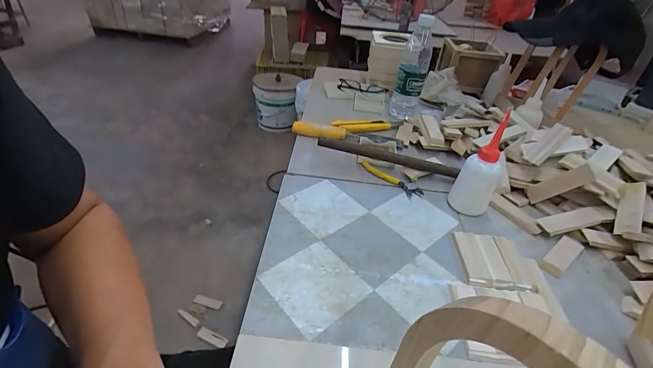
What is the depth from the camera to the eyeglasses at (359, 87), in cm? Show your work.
Edges: (338, 83), (387, 92)
Physical size parallel to the image plane ≈ 13.5 cm
Size in the image = sqrt((387 - 338)^2 + (92 - 83)^2) = 50 px
Focal length ≈ 330 px
Distance = focal length * physical size / size in the image = 330 * 13.5 / 50 = 89.1 cm
